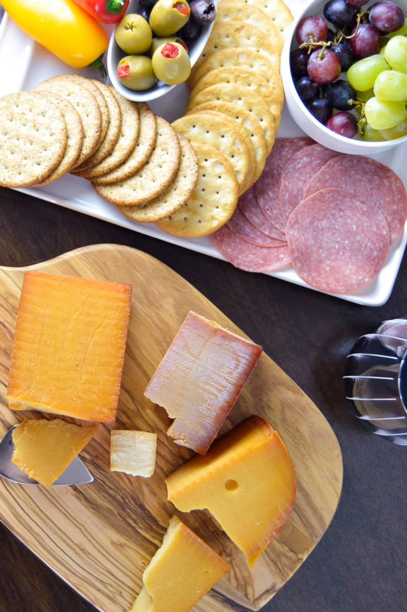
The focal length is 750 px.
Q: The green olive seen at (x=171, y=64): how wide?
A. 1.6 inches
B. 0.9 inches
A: B. 0.9 inches
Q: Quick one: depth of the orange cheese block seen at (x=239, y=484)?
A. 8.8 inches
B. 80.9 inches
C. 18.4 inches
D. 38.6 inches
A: C. 18.4 inches
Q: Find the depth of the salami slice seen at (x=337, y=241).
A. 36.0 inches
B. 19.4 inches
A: B. 19.4 inches
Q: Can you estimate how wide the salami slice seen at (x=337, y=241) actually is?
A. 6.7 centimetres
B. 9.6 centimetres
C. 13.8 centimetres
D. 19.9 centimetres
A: A. 6.7 centimetres
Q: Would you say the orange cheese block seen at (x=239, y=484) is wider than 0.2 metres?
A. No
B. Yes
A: A. No
